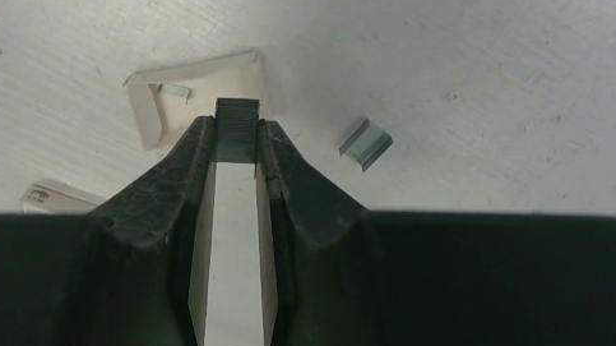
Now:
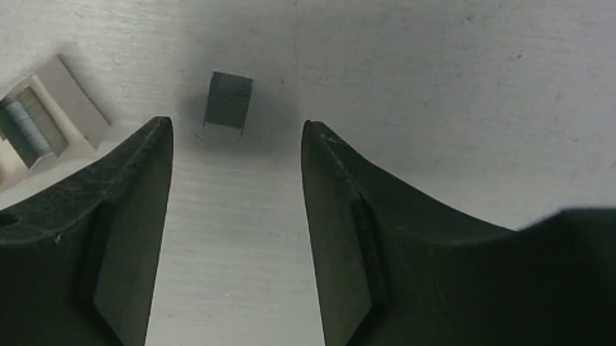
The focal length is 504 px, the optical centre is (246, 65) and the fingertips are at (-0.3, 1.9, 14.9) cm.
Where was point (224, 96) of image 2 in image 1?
[363, 138]
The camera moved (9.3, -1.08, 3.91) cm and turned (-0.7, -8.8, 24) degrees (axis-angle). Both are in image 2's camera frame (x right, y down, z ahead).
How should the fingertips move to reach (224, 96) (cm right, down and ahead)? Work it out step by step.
Same point in image 1: (363, 138)
Lens distortion: small
Corrected for the turn = (363, 138) rotated by (0.7, 8.8, -24) degrees = (466, 62)
Shift in x = 466 − 224 = 242 px
Pixels from centre = 466 − 246 = 220 px
Depth = (focal length × move right − pixels from centre × move ahead) / shift = (504 × 9.3 − 220 × 3.91) / 242 = (4687.2 − 860.2) / 242 = 3827 / 242 = 15.8 cm
Right of the camera = (x − centre x) × depth / focal length = (224 − 246) × 15.8 / 504 = -0.7 cm
Down from the camera = (y − centre y) × depth / focal length = (96 − 65) × 15.8 / 504 = 1.0 cm
Offset = (right, down, depth) − fingertips = (-0.7, 1.0, 15.8) − (-0.3, 1.9, 14.9) = (-0.4, -0.9, 0.9) cm
Between the fingers? maybe
